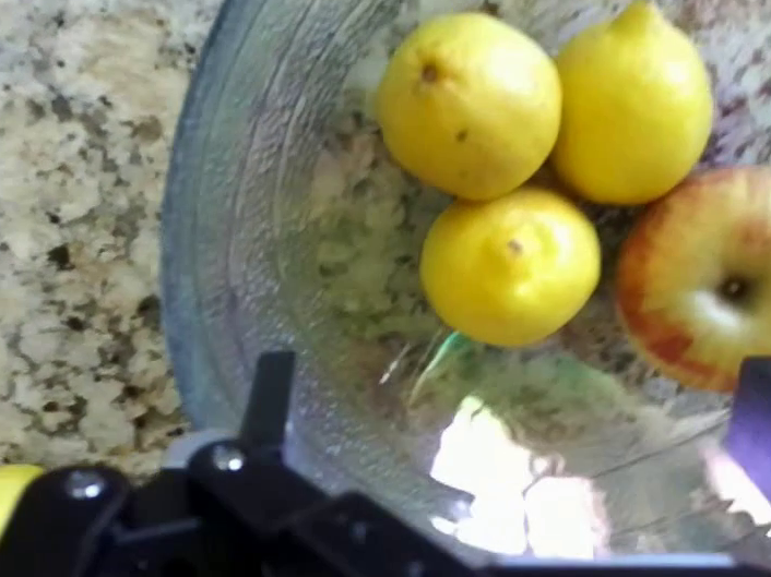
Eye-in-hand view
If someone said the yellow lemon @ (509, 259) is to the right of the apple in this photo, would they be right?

no

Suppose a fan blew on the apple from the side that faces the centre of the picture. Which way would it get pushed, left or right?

right

